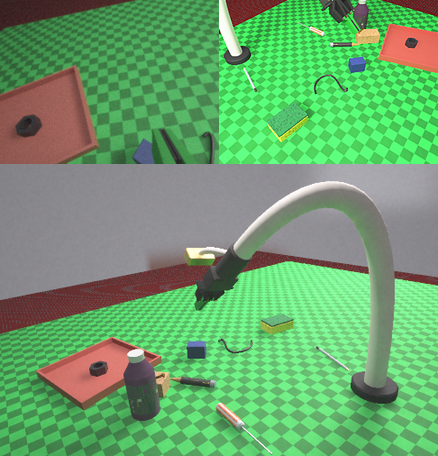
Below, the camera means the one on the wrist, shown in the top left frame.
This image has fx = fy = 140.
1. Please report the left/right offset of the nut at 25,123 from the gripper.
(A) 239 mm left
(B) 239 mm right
(A)
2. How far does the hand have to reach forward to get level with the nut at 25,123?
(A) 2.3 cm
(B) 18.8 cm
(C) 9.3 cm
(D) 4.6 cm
(B)
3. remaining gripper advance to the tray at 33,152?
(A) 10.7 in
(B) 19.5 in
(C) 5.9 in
(C)
